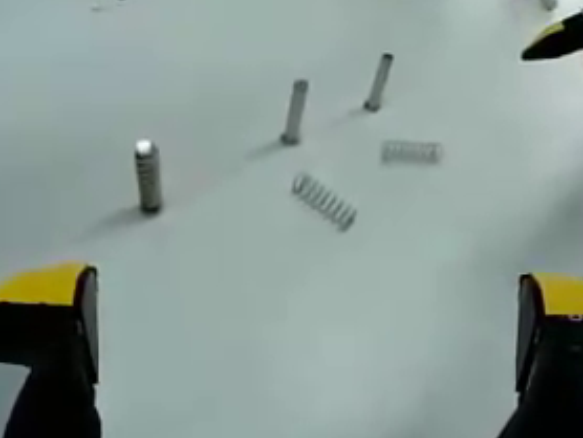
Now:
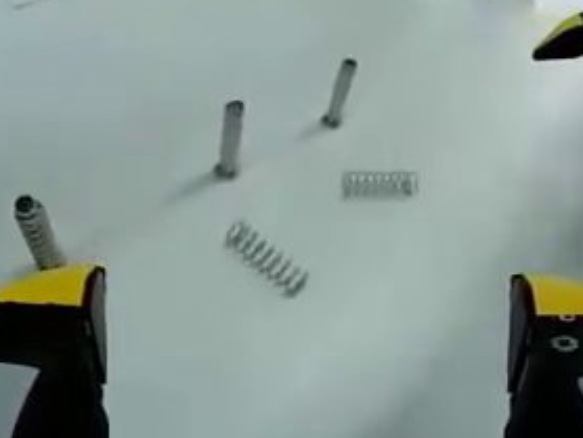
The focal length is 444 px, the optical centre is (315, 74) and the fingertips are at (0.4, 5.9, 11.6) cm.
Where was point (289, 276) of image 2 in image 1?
[342, 213]
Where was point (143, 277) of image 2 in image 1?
[225, 215]
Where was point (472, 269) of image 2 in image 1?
[490, 219]
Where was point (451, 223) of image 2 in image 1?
[474, 186]
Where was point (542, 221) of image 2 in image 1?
[550, 188]
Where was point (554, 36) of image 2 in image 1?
[539, 39]
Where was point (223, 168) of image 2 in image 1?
[287, 137]
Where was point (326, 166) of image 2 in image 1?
[368, 139]
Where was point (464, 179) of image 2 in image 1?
[484, 152]
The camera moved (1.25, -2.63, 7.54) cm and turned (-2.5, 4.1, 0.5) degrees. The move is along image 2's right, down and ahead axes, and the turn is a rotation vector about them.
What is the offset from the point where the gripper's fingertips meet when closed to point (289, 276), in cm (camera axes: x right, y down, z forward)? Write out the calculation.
Same point in image 1: (342, 213)
Lens distortion: too large to triangulate
Depth ≈ 23.1 cm
Right of the camera ≈ -1.5 cm
Down from the camera ≈ 11.4 cm
Offset = (right, down, depth) - fingertips = (-1.5, 11.4, 23.1) - (0.4, 5.9, 11.6) = (-1.9, 5.5, 11.5) cm
Between the fingers? no
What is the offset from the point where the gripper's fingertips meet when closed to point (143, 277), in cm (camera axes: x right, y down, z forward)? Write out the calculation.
Same point in image 1: (225, 215)
Lens distortion: too large to triangulate
Depth ≈ 20.9 cm
Right of the camera ≈ -9.3 cm
Down from the camera ≈ 11.0 cm
Offset = (right, down, depth) - fingertips = (-9.3, 11.0, 20.9) - (0.4, 5.9, 11.6) = (-9.7, 5.1, 9.3) cm
Between the fingers? no
